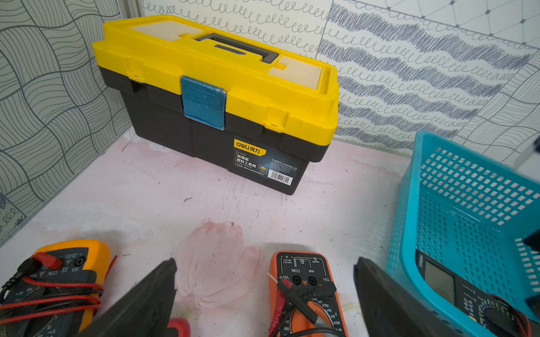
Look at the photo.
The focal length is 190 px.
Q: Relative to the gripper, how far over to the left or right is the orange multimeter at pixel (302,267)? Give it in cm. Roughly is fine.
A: 4 centimetres right
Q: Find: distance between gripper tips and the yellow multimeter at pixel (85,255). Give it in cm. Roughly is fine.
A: 21 centimetres
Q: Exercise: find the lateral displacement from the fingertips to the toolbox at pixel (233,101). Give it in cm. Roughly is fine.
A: 4 centimetres left
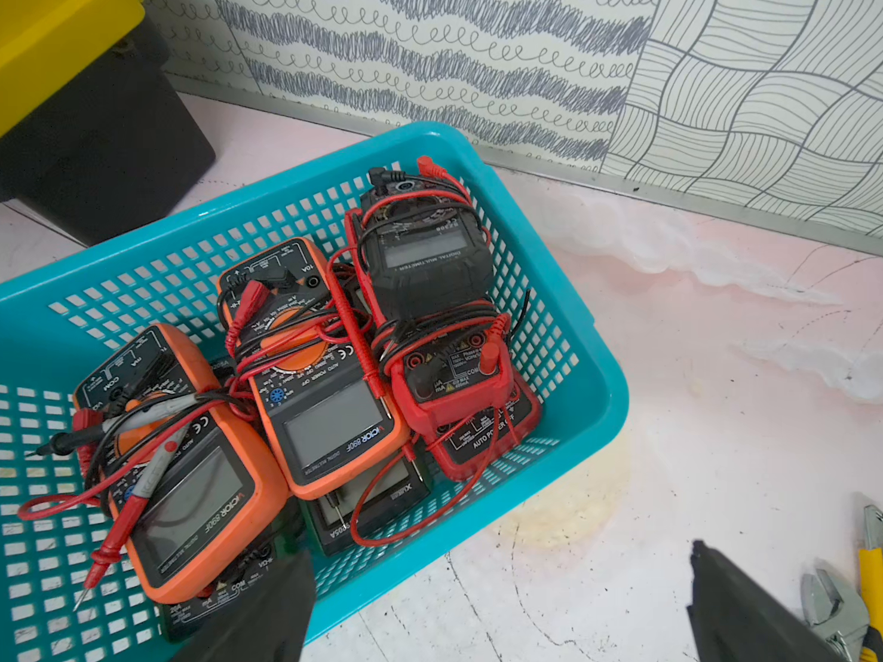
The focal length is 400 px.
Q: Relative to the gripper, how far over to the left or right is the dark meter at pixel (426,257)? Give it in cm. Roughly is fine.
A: 4 centimetres left
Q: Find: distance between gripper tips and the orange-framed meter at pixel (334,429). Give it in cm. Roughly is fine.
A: 19 centimetres
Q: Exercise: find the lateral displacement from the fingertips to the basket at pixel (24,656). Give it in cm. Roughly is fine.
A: 23 centimetres left
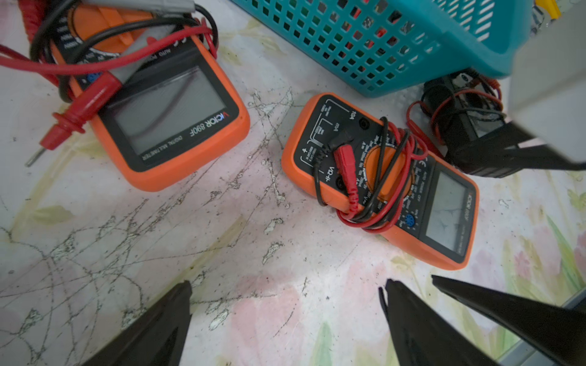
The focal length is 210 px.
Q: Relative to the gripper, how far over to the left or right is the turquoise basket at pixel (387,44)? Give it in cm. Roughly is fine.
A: 7 centimetres right
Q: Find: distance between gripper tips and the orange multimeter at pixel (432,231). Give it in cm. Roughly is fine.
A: 13 centimetres
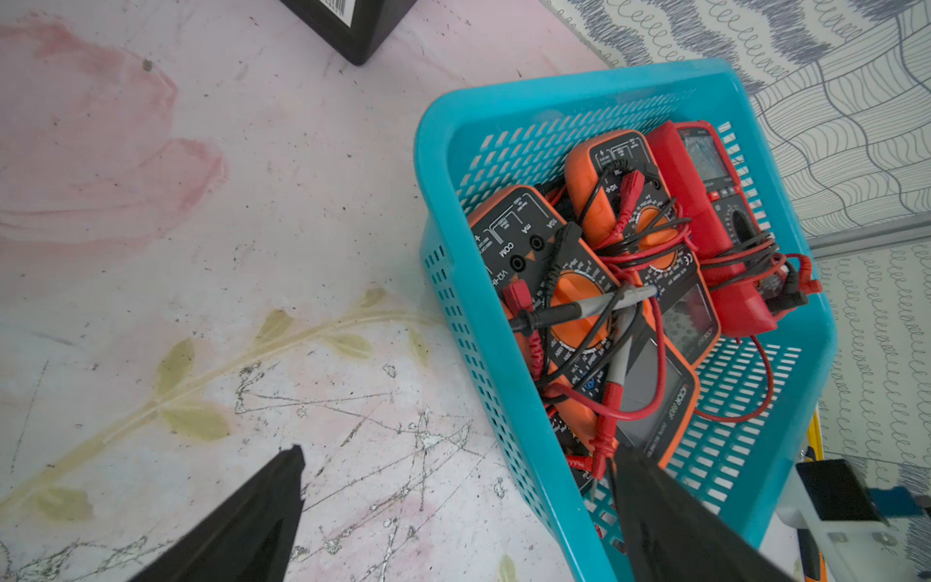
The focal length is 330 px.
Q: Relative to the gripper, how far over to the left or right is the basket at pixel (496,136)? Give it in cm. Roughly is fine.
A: 2 centimetres right
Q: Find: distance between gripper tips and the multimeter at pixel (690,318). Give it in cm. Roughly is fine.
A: 23 centimetres
